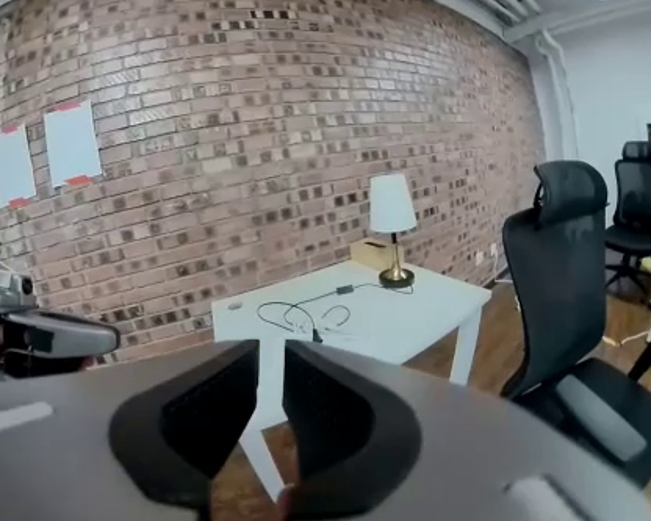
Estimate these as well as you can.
Prompt: What is the depth value of the surface at 456,247? Report lengths in mm.
Response: 1630 mm

Prompt: Which of the surface at 428,232 or the surface at 395,144 is the shorter distance from the camera?
Response: the surface at 395,144

Prompt: Looking at this photo, what's the depth of the surface at 387,147? Report lengths in mm.
Response: 1142 mm

Prompt: Tell me how far it is between the surface at 456,247 and the surface at 395,144. Report lengths in mm.
Response: 884 mm

